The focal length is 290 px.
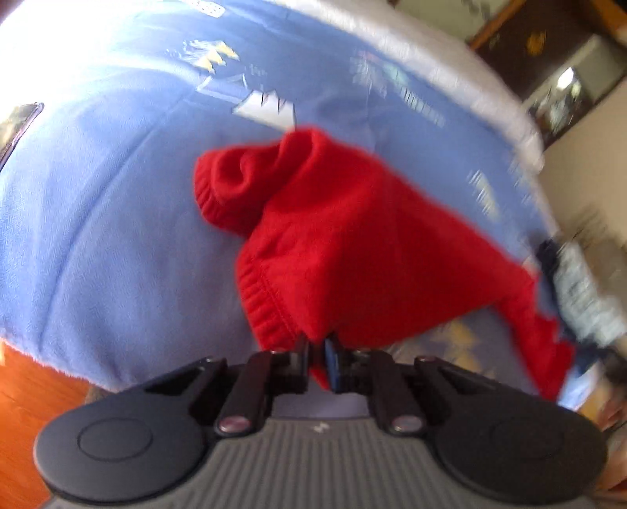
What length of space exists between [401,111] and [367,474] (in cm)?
62.6

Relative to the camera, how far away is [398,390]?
0.075m

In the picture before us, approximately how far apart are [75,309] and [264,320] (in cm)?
13.9

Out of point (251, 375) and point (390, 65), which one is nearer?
point (251, 375)

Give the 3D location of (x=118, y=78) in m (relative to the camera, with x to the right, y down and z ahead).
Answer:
(-0.263, -0.247, 0.245)

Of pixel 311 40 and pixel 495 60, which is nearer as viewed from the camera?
pixel 311 40

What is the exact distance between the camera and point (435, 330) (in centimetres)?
29.1

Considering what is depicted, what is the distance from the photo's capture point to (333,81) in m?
0.458

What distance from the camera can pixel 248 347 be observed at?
19.8cm

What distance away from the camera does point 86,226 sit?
0.172 m

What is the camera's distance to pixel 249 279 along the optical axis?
167 mm

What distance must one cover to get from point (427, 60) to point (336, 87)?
0.513m

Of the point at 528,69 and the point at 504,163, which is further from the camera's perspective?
the point at 528,69

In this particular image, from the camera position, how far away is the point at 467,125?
2.403ft

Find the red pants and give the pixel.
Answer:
(353, 243)

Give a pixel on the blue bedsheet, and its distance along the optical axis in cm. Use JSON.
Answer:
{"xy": [98, 204], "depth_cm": 18.4}

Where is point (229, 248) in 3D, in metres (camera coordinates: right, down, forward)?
(-0.074, -0.018, 0.226)

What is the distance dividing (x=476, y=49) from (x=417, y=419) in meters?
2.583

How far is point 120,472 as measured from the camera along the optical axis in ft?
0.119
